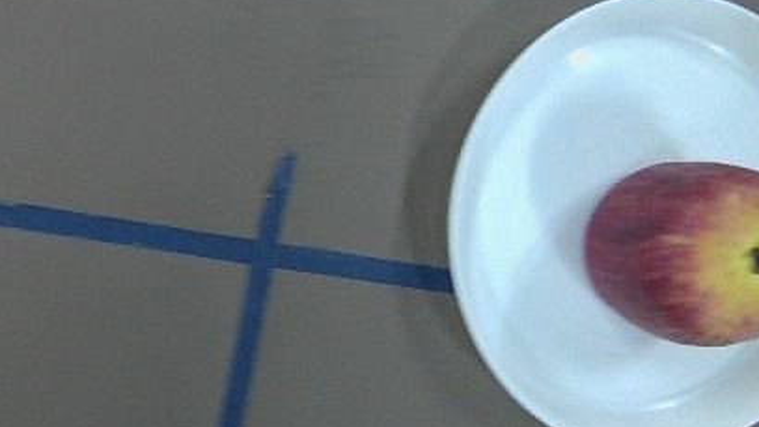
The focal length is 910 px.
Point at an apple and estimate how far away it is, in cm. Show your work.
Pixel: (694, 245)
Opposite edges: (693, 163), (693, 344)
Span in pixels = 344 − 163 = 181 px
Actual span ≈ 7.2 cm
Distance from the camera = focal length × actual span ÷ span in pixels = 910 × 7.2 ÷ 181 = 36.2 cm
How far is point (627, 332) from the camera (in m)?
0.384
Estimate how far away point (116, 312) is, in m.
0.357
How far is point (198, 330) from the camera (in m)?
0.362
